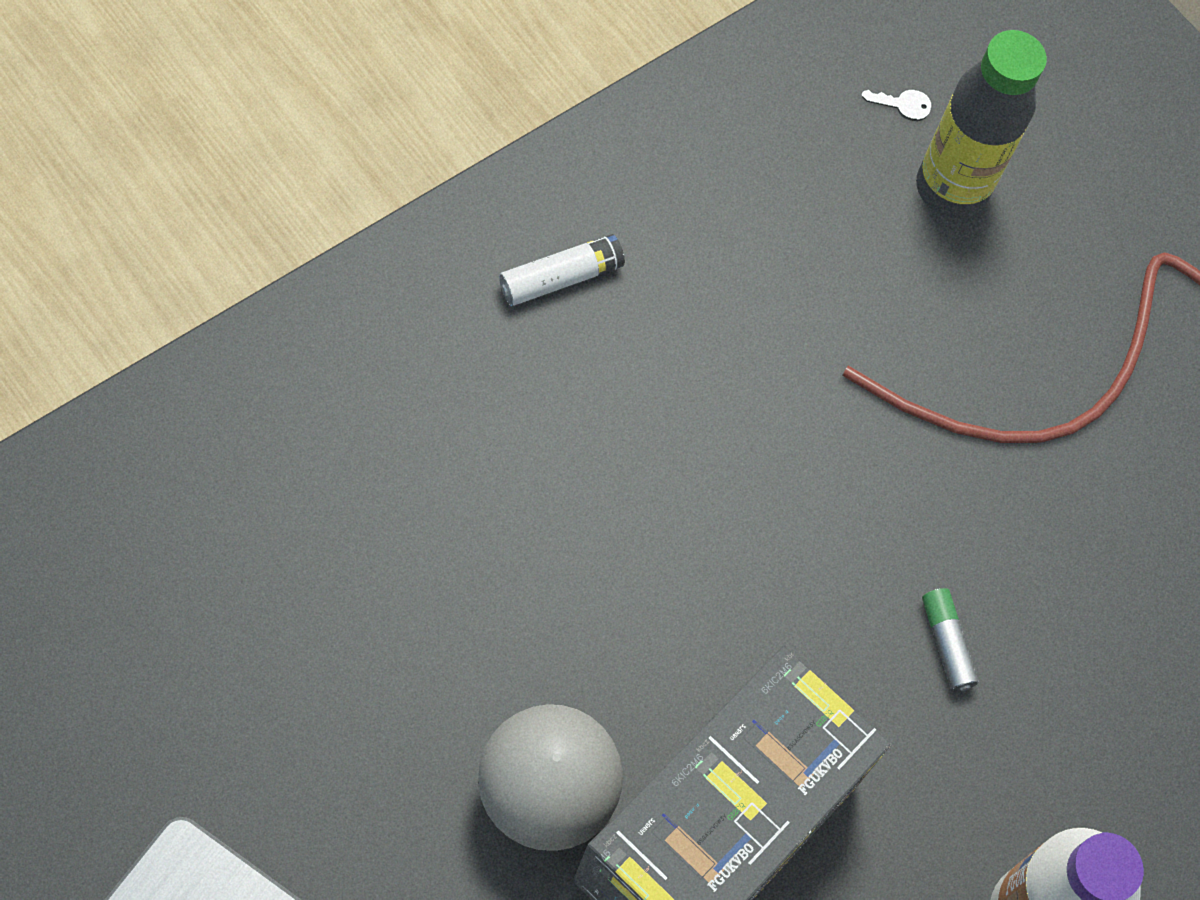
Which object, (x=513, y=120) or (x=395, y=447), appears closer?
(x=395, y=447)

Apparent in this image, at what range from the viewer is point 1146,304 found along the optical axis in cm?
113.1

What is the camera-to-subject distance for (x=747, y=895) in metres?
0.908

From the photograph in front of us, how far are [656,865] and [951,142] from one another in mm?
422

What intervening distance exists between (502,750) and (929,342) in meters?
0.340

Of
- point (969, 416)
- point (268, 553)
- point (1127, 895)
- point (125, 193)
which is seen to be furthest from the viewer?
point (125, 193)

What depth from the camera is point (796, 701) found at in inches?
37.25

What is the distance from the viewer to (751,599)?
1.045 meters

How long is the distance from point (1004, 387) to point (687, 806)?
320mm

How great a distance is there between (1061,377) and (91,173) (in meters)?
1.037

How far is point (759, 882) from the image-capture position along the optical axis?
0.911 metres

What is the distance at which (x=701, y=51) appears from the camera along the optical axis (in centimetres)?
117.6

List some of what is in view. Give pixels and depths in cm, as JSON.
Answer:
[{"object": "key", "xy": [903, 103], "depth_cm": 117.2}]

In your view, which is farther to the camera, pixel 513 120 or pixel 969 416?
pixel 513 120

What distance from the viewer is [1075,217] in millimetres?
1156

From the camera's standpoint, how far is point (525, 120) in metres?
1.922

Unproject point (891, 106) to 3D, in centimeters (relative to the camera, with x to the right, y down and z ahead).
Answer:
(16.4, -19.3, 117.3)

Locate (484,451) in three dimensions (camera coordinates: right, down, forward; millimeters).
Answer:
(-59, 1, 1063)
